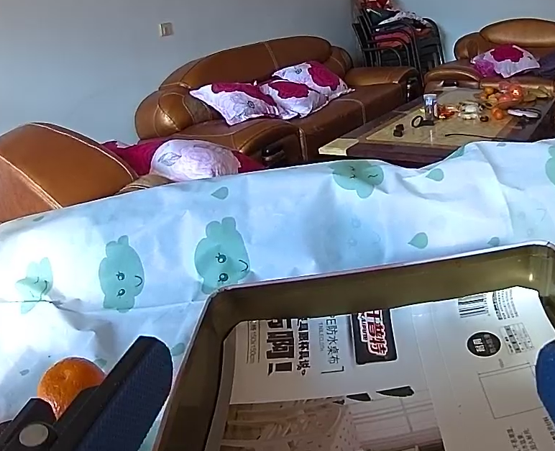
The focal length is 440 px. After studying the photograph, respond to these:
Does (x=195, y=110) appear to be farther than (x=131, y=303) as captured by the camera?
Yes

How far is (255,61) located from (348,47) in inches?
61.33

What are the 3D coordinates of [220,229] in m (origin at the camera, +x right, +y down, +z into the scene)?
(-0.044, 0.003, 0.340)

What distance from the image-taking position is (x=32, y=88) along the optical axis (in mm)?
2096

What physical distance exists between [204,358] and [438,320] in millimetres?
135

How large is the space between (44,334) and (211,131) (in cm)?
201.3

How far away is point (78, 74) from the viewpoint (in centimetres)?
230.0

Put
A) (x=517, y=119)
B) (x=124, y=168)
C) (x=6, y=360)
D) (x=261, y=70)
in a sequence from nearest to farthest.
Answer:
(x=6, y=360) < (x=124, y=168) < (x=517, y=119) < (x=261, y=70)

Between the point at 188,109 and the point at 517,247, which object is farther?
the point at 188,109

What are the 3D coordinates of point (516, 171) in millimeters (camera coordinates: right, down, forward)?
(184, -42, 304)

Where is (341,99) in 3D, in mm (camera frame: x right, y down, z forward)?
(425, -868, 2940)

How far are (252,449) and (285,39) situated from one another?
3.484 meters

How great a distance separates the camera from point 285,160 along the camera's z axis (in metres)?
2.284

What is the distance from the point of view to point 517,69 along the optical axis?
287.9 centimetres

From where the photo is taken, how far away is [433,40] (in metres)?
3.839

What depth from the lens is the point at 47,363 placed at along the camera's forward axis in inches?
11.34

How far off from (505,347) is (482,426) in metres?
0.058

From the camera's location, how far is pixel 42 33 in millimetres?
2060

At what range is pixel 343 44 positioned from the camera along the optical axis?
4144mm

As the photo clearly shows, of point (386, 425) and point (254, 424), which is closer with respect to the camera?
point (386, 425)

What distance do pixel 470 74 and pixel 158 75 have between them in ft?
7.671

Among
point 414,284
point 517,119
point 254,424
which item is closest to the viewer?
point 254,424

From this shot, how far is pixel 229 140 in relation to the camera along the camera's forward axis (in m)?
2.087
